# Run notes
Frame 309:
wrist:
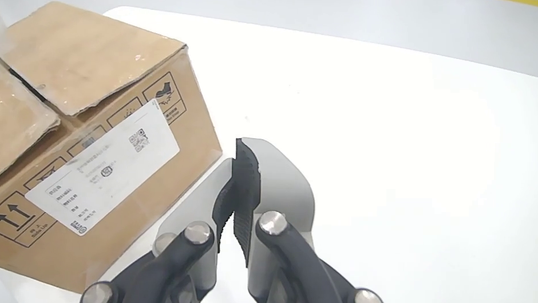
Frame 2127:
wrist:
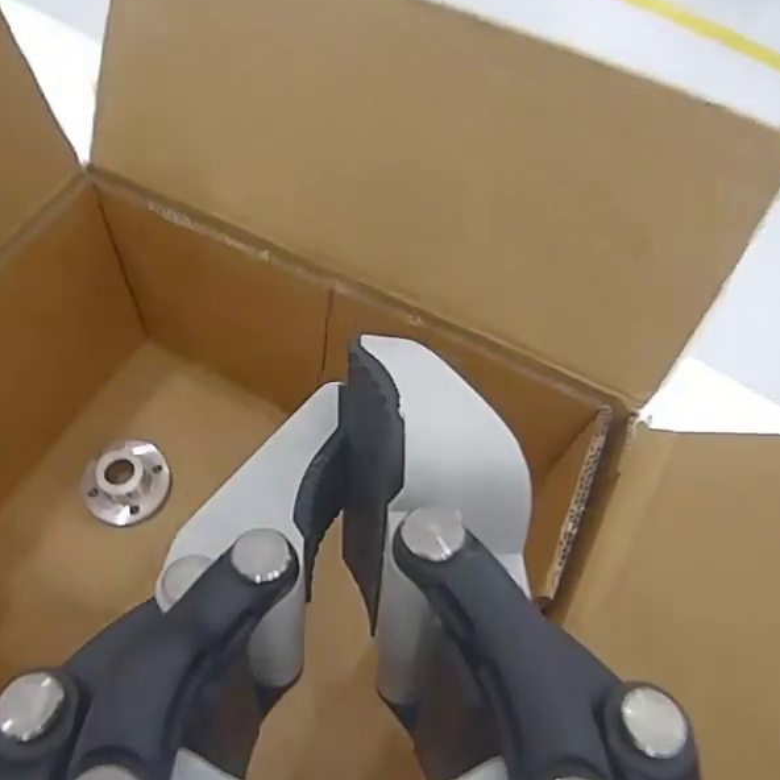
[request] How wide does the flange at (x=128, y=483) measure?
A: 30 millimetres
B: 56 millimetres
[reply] B: 56 millimetres
